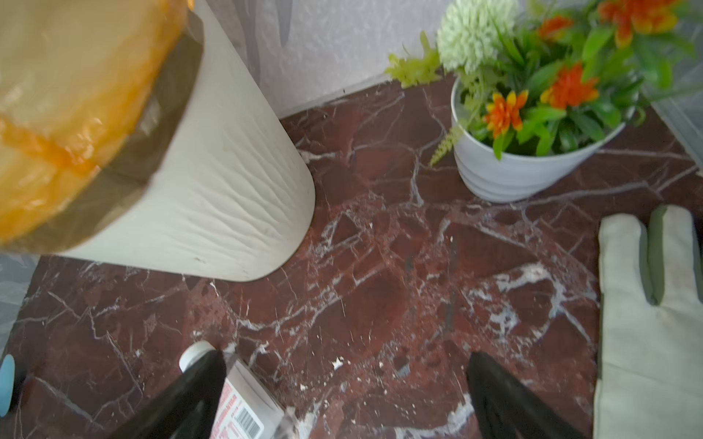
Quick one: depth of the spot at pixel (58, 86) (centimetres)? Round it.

11 centimetres from the camera.

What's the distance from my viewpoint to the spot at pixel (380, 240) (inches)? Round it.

Around 13 inches.

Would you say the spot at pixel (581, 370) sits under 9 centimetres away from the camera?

no

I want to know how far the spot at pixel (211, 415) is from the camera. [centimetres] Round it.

9 centimetres, roughly.

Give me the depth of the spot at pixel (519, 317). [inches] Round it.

It's about 10 inches away.

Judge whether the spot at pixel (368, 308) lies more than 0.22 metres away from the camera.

yes

